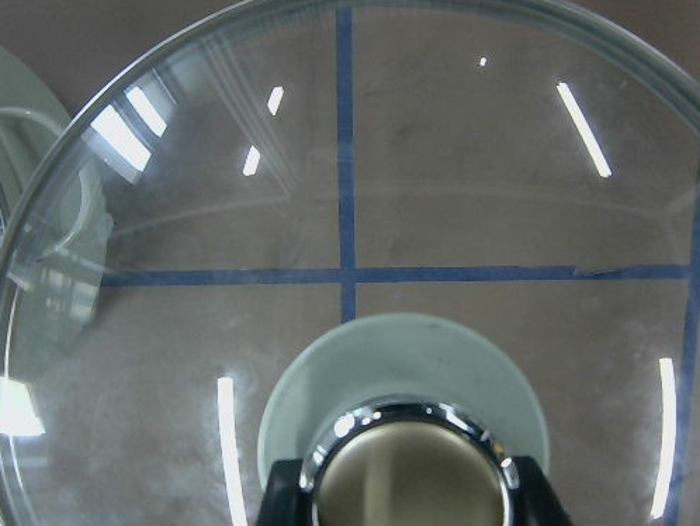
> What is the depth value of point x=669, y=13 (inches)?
15.8 in
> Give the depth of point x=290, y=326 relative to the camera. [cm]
40.4 cm
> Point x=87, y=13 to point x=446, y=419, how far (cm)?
37.3 cm
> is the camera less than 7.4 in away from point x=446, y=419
yes
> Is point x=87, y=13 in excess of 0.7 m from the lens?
no
